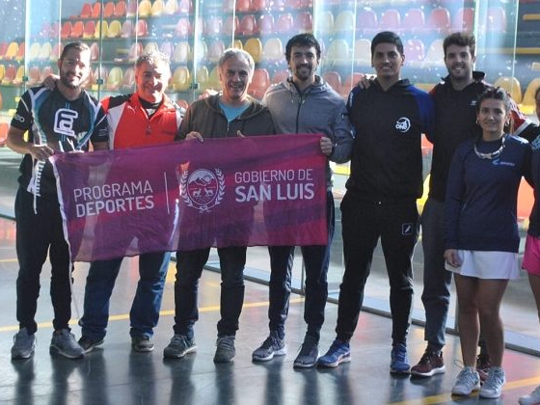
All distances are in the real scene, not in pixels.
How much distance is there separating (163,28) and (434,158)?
17.2 feet

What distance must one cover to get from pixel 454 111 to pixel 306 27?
3.53 m

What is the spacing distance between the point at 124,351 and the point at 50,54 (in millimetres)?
6961

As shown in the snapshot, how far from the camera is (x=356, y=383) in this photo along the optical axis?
4865mm

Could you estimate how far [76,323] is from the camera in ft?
19.7

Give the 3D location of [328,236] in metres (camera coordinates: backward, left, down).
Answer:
(-5.20, -0.31, 0.18)

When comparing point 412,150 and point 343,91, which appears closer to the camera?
point 412,150

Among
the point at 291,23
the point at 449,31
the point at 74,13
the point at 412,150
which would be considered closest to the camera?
the point at 412,150

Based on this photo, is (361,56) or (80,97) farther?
(361,56)

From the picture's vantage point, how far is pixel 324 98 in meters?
5.03

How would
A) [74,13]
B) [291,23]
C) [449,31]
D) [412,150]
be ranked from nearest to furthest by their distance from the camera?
[412,150]
[449,31]
[291,23]
[74,13]

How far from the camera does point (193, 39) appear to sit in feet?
30.3

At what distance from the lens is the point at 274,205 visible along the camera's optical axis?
522cm

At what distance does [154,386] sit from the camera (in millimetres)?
4694

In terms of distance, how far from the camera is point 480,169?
4450 millimetres

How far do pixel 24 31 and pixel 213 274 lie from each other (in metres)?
5.16

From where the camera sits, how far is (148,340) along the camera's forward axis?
212 inches

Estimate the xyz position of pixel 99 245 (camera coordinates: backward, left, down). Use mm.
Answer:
(-5051, 868, 219)

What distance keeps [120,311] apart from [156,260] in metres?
1.14

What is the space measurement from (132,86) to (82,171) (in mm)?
5427

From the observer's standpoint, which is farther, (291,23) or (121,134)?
(291,23)

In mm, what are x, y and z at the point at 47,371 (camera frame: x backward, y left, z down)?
(-4878, 1093, 832)

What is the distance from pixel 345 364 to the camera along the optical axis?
206 inches
